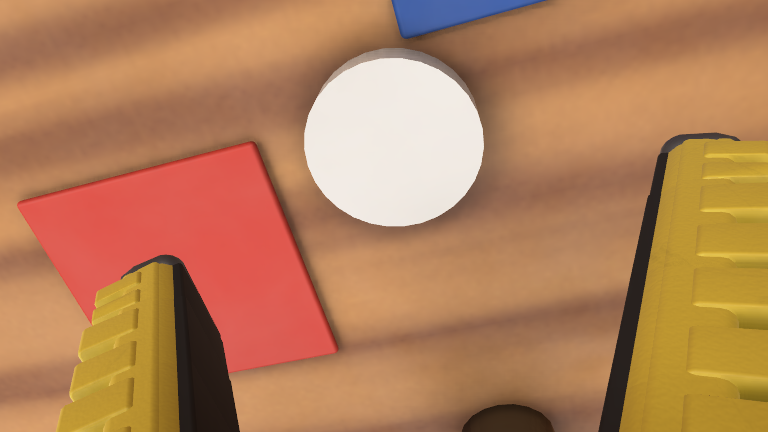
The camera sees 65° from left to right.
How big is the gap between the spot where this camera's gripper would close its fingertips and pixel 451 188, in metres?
0.07

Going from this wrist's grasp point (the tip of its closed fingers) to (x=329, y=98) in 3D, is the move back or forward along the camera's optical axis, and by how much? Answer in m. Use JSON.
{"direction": "forward", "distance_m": 0.054}

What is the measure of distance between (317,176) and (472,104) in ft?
0.19

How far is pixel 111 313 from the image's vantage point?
0.406 ft

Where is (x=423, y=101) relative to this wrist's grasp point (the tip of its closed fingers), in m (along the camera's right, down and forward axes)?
(0.005, -0.045, 0.052)

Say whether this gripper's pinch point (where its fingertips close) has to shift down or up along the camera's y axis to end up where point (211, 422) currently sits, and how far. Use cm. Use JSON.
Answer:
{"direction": "down", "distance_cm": 2.6}

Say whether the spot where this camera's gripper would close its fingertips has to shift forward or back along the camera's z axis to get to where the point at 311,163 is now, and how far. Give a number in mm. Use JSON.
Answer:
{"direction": "forward", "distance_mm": 65}

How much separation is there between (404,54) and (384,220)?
0.190 feet

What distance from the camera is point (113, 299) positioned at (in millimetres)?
131

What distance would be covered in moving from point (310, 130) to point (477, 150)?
0.06 m

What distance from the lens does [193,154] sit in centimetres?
22.1

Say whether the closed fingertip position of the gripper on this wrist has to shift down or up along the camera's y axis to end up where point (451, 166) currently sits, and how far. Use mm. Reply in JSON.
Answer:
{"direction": "up", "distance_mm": 25}

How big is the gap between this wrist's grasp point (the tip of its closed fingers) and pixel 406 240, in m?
0.09

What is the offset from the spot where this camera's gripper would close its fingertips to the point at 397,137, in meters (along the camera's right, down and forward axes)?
(-0.003, -0.034, 0.059)

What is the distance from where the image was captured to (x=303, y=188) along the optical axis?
0.23 m

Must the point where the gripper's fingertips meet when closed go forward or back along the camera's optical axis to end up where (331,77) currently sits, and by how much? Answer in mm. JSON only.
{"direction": "forward", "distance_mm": 57}

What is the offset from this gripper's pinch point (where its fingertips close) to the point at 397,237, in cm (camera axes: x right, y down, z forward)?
(-0.2, 0.0, 9.3)

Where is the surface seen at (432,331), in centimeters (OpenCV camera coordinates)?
(2.1, 4.9, 25.4)

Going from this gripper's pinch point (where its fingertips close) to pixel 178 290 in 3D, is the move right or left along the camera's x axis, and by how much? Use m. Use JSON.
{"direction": "left", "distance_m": 0.052}

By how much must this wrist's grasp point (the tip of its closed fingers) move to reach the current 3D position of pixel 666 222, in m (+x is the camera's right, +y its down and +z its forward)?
(0.038, -0.007, -0.042)
